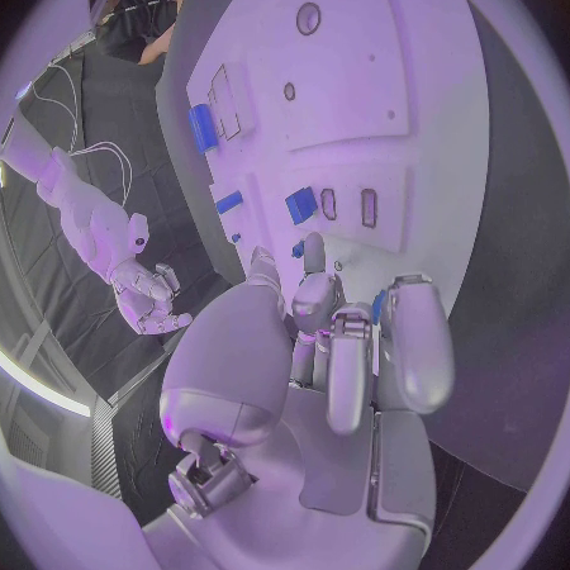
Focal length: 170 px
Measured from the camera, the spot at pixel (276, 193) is one hundred ninety-one millimetres away.
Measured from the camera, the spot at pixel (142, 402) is seven hundred seventy millimetres away.
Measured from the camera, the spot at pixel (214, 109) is one hundred seventy-nine millimetres away.
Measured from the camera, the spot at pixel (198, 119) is one hundred ninety-one millimetres away.
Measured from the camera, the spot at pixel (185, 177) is four hundred sixty millimetres away.
